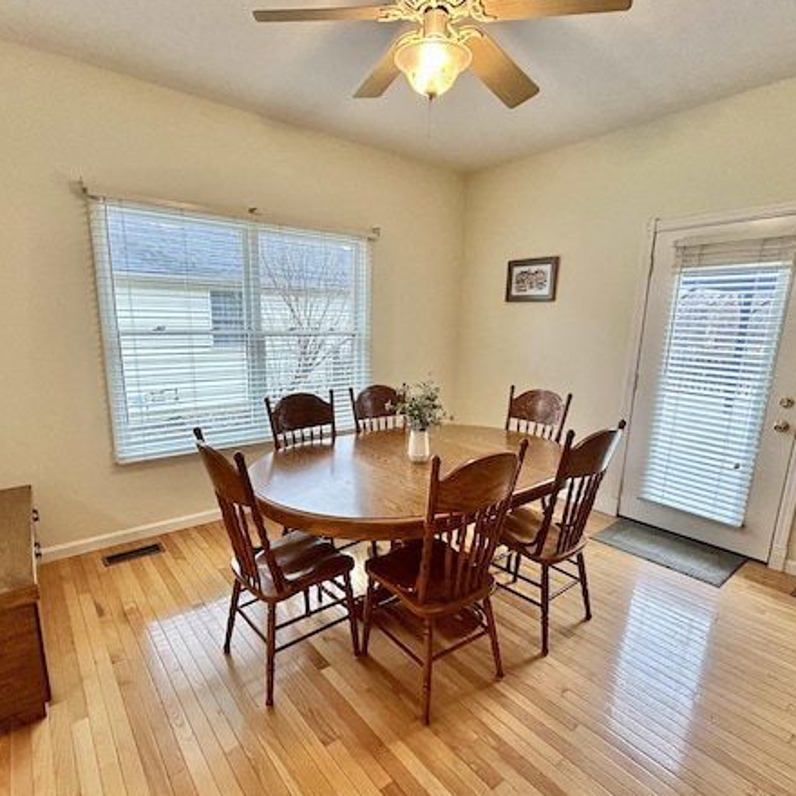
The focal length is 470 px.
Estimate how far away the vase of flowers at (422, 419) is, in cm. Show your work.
Edges: (406, 382), (424, 463)
Real size: about 38.5 cm
Size in pixels = sqrt((424 - 406)^2 + (463 - 382)^2) = 83 px
Depth = focal length * real size / size in pixels = 470 * 38.5 / 83 = 218.0 cm
